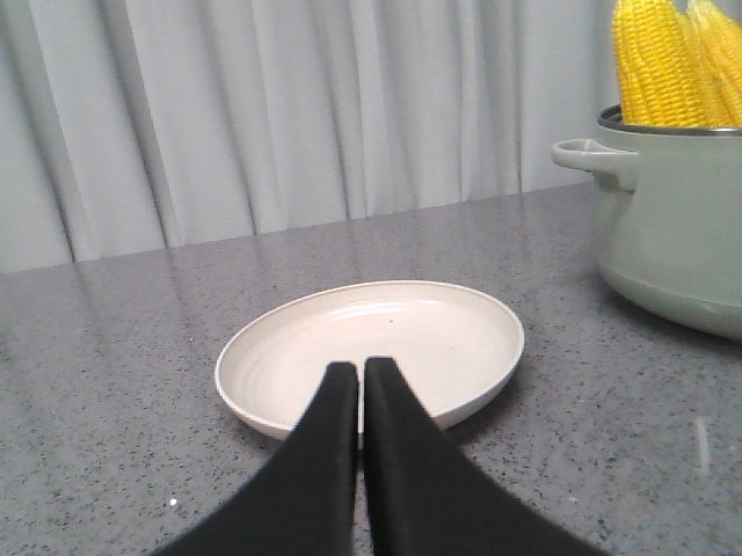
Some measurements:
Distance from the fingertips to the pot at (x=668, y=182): 30 cm.
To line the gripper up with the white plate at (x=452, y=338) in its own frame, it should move 7 cm to the right and 13 cm down.
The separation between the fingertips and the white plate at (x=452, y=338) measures 29 cm.
